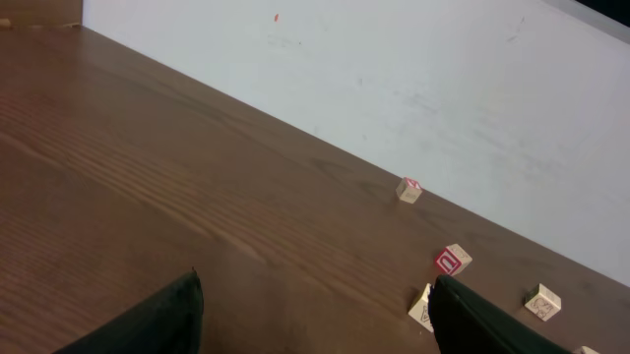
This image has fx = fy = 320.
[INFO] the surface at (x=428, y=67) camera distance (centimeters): 52
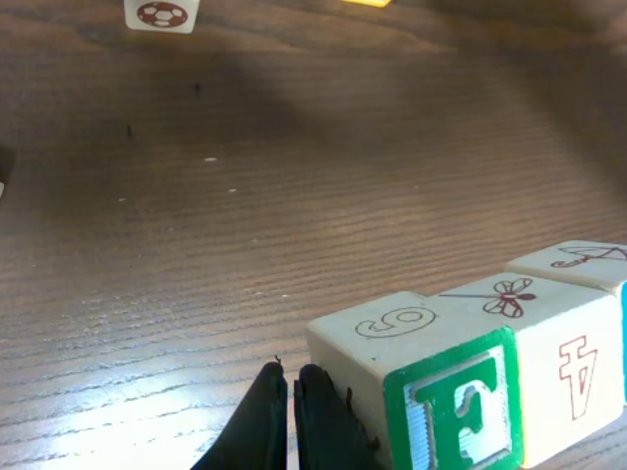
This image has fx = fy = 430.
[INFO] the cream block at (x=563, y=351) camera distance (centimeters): 8
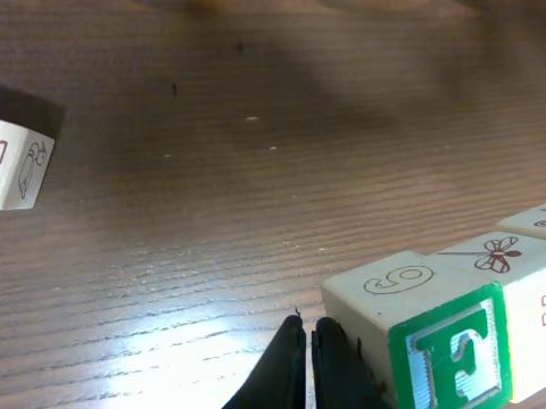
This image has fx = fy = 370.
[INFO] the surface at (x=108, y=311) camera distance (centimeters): 17
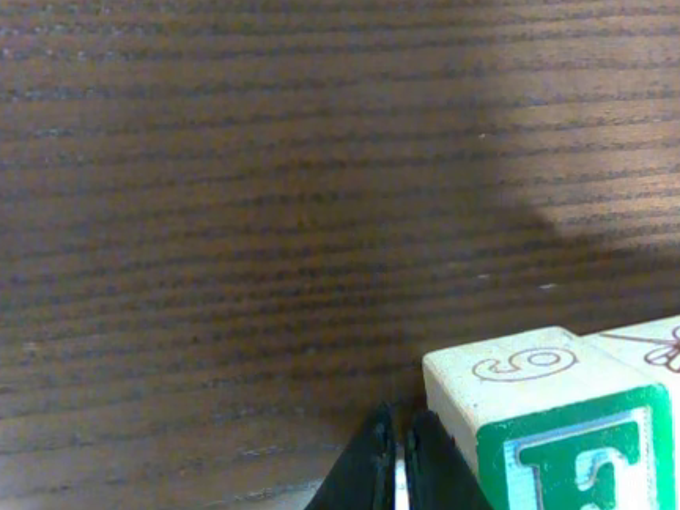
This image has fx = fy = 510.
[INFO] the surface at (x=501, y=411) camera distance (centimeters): 7
